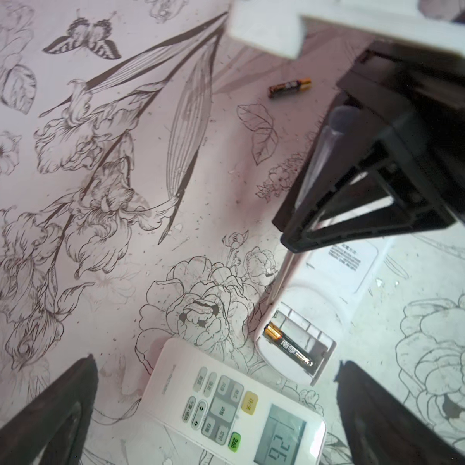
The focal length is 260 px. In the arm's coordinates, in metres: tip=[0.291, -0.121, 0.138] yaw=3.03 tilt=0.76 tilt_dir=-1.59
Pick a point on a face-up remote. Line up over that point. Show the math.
Face-up remote: at (235, 407)
Where the gripper would land: (226, 340)
Gap right in the picture ≈ 0.007 m
Gap up in the picture ≈ -0.042 m
Picture right, in the arm's axes = (cos(yaw), sin(yaw)) = (cos(3.03), sin(3.03)) = (-0.994, 0.111)
Picture up, in the arm's axes = (-sin(yaw), cos(yaw)) = (-0.111, -0.994)
Move = gap right × picture right + gap up × picture up = 0.007 × (-0.994, 0.111) + (-0.042) × (-0.111, -0.994) = (-0.002, 0.043) m
New position = tip + move = (0.291, -0.121) + (-0.002, 0.043) = (0.289, -0.078) m
Length of the move = √((-0.002)² + 0.043²) = 0.043 m
Lined up before moving (within 0.02 m)? 0.043 ≥ 0.02, so no
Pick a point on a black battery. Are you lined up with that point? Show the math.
Black battery: at (289, 348)
Where the gripper would land: (226, 340)
Gap right in the picture ≈ 0.050 m
Gap up in the picture ≈ -0.004 m
Picture right, in the arm's axes = (cos(yaw), sin(yaw)) = (cos(3.03), sin(3.03)) = (-0.994, 0.111)
Picture up, in the arm's axes = (-sin(yaw), cos(yaw)) = (-0.111, -0.994)
Move = gap right × picture right + gap up × picture up = 0.050 × (-0.994, 0.111) + (-0.004) × (-0.111, -0.994) = (-0.049, 0.010) m
New position = tip + move = (0.291, -0.121) + (-0.049, 0.010) = (0.242, -0.111) m
Length of the move = √((-0.049)² + 0.010²) = 0.050 m
Lined up (within 0.02 m)? 0.050 ≥ 0.02, so no
